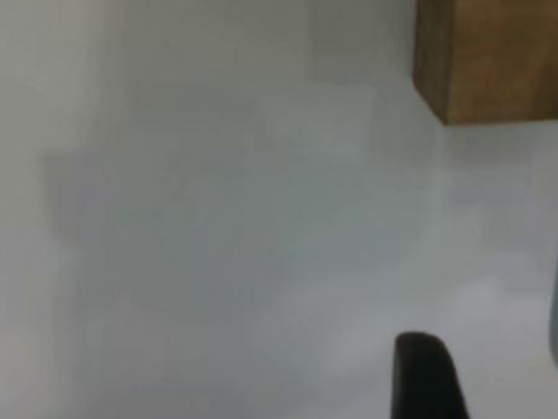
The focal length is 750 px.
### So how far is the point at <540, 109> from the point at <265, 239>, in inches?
approximately 3.0 inches

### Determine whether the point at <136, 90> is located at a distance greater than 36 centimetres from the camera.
no

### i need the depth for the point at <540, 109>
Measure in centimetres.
approximately 14.5 centimetres

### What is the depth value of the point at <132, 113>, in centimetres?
approximately 17.9 centimetres

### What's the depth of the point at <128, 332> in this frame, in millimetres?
approximately 202 millimetres

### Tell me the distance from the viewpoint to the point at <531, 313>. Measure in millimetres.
approximately 203 millimetres

